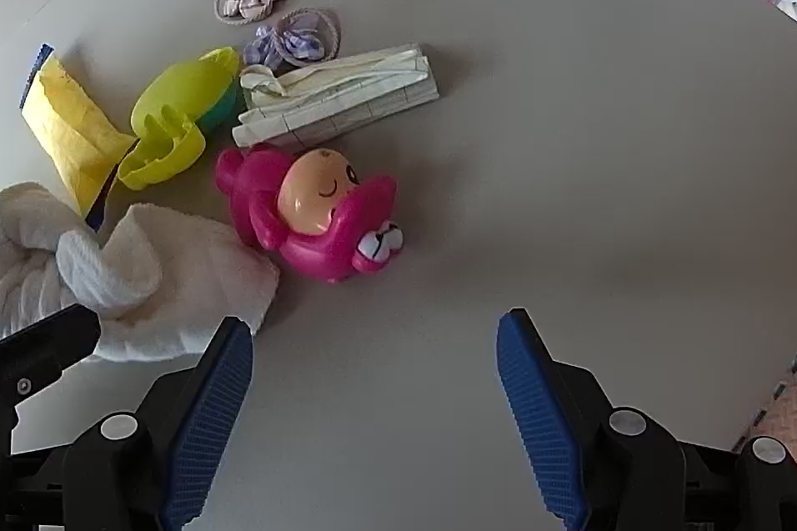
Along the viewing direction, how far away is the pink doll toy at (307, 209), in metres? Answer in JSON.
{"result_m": 0.151}
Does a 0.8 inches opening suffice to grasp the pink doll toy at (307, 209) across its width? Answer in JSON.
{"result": false}
